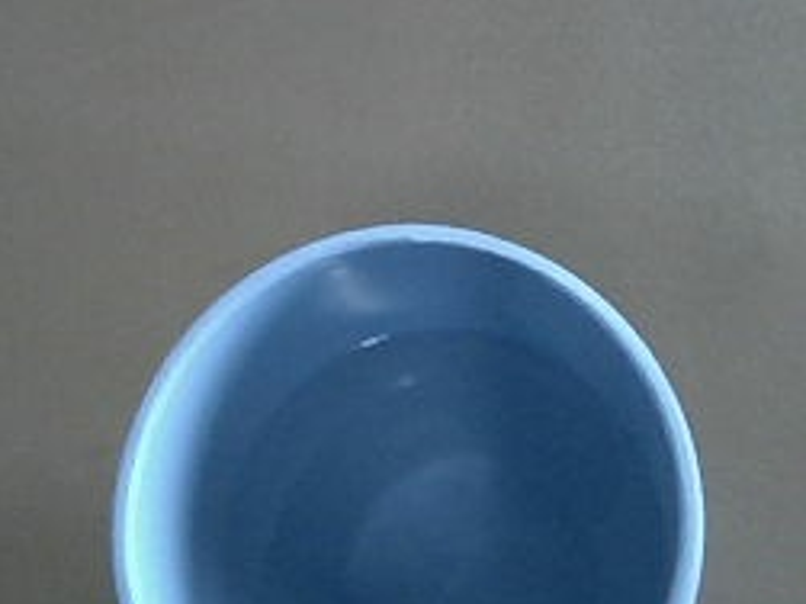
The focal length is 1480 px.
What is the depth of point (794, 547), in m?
0.284
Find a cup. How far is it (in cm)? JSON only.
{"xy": [409, 509], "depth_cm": 27.8}
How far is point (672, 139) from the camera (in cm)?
31.7
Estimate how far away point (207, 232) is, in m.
0.327
